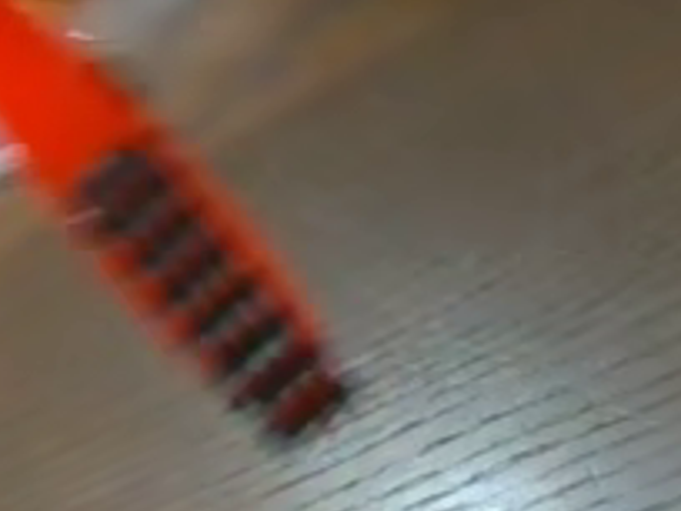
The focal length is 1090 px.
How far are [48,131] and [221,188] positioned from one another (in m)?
0.08

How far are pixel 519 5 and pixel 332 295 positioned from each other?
7.0cm

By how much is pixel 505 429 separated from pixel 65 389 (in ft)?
0.34

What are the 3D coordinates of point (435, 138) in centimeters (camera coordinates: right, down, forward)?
(1.8, -2.3, 22.5)

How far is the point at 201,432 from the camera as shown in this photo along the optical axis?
0.25m

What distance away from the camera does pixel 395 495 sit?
0.810ft

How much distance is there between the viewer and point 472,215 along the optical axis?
22.8 cm

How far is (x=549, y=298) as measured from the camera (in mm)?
229

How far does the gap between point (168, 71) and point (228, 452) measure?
0.09 meters

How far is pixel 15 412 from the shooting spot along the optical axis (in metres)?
0.26

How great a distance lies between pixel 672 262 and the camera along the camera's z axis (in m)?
0.22

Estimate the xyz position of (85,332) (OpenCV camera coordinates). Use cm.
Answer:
(-6.1, 1.8, 25.1)

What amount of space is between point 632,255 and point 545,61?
4.2 centimetres

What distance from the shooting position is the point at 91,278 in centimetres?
24.7

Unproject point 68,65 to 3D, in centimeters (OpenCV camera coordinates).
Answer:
(-4.0, -2.8, 15.5)

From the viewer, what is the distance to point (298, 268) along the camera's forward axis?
237 mm

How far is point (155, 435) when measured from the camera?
25.4cm
